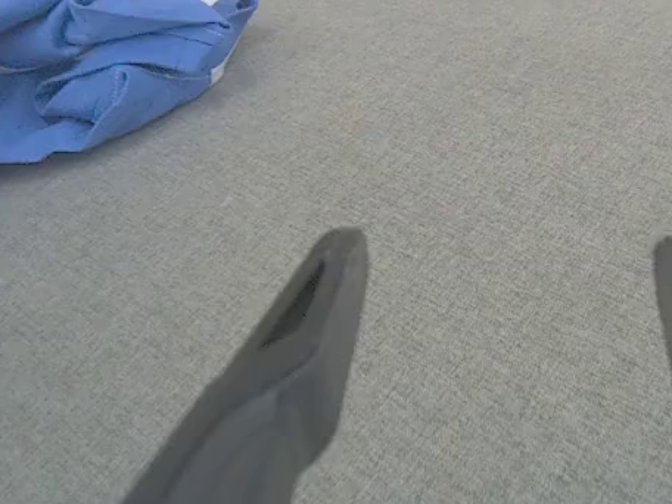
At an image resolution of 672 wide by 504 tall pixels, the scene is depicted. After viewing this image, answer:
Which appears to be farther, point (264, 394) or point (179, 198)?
point (179, 198)

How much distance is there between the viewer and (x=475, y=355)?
0.219 metres

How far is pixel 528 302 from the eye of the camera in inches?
8.89

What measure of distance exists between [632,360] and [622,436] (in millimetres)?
24

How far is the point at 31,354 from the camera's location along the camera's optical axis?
28.4 centimetres

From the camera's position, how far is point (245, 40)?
42.6 centimetres

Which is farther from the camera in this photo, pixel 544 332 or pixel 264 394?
pixel 544 332

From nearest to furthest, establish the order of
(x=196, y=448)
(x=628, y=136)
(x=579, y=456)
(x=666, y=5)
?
(x=196, y=448) < (x=579, y=456) < (x=628, y=136) < (x=666, y=5)

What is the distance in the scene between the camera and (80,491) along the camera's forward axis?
236mm

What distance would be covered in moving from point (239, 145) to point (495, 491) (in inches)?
8.07

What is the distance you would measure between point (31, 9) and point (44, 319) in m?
0.145

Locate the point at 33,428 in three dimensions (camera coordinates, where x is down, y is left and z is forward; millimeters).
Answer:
(55, 94, 261)

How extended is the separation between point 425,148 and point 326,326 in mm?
218

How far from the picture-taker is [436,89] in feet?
1.084

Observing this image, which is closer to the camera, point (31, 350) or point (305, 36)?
point (31, 350)

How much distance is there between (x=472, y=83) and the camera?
0.327m

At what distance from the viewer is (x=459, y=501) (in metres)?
0.191

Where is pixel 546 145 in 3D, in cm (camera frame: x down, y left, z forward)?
(-4.2, -8.4, 28.0)

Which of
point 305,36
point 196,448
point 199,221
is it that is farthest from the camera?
point 305,36

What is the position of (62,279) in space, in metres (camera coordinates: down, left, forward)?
(0.010, 0.102, 0.307)

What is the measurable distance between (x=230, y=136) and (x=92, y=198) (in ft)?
0.210

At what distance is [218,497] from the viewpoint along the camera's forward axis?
0.072 meters

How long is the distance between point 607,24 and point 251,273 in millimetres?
218
